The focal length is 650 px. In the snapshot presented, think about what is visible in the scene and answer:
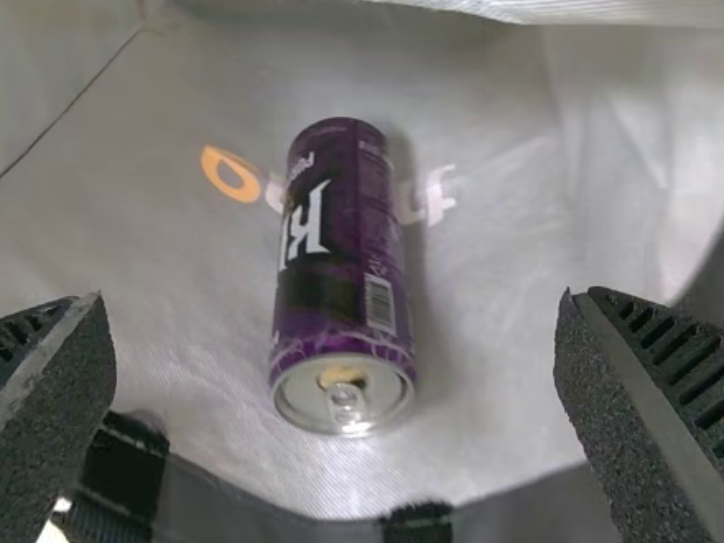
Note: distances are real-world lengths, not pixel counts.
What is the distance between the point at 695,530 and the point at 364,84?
37.6cm

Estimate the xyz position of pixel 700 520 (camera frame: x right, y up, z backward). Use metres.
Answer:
(0.034, -0.025, -0.063)

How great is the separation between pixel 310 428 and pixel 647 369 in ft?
0.647

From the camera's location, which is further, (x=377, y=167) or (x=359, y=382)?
(x=377, y=167)

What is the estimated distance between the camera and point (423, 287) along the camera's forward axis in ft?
1.034

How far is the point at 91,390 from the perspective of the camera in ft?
0.347

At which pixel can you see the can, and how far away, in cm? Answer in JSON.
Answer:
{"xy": [334, 260], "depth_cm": 27.1}

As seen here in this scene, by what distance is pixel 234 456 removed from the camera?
0.257 metres

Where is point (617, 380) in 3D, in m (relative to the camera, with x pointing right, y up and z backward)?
(0.034, -0.015, -0.086)

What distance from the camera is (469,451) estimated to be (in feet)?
0.832

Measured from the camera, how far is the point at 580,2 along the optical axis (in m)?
0.136

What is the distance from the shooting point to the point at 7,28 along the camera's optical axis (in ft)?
0.835

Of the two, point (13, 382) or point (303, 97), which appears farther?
point (303, 97)

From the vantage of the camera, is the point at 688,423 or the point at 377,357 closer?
the point at 688,423

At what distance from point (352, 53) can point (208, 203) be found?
0.522 feet

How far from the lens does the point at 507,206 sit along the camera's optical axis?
346 millimetres

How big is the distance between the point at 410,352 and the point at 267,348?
0.065m

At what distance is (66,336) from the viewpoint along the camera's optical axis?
98 millimetres
